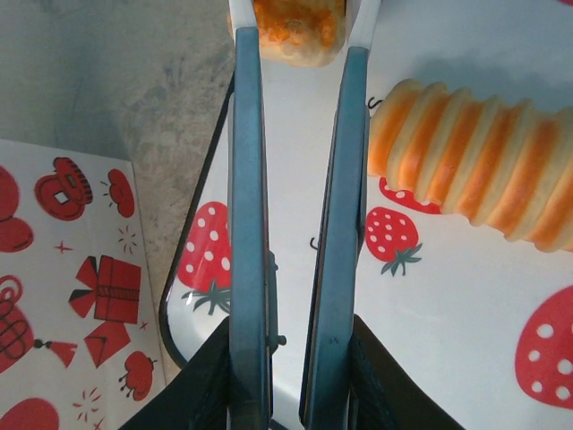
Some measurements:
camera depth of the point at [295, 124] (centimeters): 25
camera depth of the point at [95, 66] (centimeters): 34
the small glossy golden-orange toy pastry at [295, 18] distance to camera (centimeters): 18
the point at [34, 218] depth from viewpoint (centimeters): 23
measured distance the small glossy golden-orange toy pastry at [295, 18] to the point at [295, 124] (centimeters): 8
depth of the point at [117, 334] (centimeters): 26
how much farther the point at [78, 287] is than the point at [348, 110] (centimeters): 15
